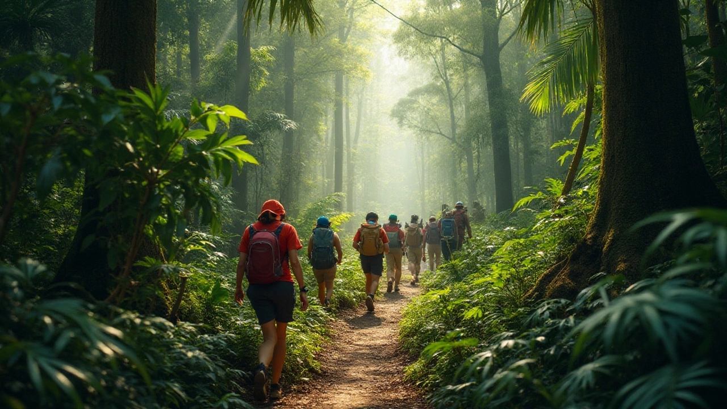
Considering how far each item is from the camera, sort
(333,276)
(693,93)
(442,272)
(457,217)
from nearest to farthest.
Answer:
(693,93), (333,276), (442,272), (457,217)

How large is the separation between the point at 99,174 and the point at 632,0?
4418 millimetres

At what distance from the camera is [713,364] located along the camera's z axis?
182 cm

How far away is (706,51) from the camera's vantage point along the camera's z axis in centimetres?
419

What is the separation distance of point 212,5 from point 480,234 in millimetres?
16817

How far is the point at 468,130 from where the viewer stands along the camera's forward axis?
2264 cm

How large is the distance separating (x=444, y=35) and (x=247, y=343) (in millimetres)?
18621

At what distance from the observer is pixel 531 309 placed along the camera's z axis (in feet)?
13.7

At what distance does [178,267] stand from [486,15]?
1776 centimetres

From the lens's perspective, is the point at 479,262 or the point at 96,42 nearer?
the point at 96,42

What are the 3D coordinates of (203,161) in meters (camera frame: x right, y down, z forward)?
(-0.99, -0.27, 2.83)

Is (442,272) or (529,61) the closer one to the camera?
(442,272)

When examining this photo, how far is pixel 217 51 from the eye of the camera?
2581cm

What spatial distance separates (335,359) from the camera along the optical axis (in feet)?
20.8

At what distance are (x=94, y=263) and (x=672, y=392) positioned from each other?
417 centimetres

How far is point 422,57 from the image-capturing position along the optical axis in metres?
26.3

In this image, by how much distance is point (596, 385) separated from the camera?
2.62 meters

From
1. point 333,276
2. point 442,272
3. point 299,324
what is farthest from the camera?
point 442,272

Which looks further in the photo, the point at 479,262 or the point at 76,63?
the point at 479,262

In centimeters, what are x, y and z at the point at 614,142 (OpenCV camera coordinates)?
(224, -55, 406)

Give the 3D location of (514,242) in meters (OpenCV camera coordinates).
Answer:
(2.06, 0.51, 6.20)

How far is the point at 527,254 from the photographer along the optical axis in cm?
598

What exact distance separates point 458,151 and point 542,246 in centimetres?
2827
